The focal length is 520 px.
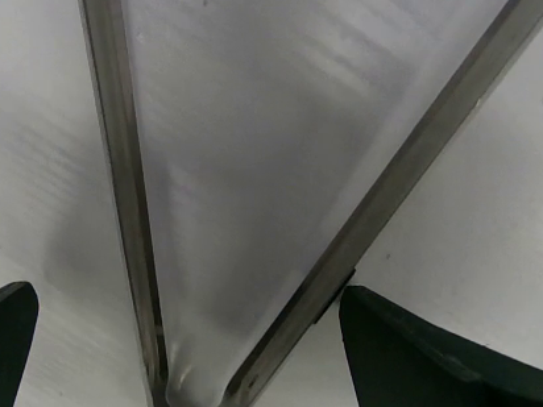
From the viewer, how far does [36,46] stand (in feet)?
0.426

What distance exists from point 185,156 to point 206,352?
0.214 feet

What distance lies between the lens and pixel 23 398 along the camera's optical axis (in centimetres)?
17.0

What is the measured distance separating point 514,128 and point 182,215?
0.089m

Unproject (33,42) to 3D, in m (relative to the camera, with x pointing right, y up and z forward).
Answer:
(-0.062, 0.042, 0.130)

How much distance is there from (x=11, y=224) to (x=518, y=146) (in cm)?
14.3

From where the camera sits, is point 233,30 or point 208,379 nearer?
point 233,30

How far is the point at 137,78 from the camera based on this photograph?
0.436 feet

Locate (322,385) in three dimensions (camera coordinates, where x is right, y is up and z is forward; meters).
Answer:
(0.016, -0.059, 0.168)

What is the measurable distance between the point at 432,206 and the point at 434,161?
13 mm

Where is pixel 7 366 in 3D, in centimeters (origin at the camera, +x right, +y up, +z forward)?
(-6.7, -4.1, 12.1)

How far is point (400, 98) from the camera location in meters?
0.136

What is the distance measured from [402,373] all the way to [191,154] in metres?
0.076

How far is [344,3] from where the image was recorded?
12.8 cm

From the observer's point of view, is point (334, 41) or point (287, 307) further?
point (287, 307)

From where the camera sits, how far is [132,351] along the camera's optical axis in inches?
6.42

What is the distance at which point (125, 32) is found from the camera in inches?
5.08

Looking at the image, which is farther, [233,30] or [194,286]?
[194,286]

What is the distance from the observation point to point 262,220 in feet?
0.483

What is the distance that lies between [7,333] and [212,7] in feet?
0.316

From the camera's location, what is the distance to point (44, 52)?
0.131 metres
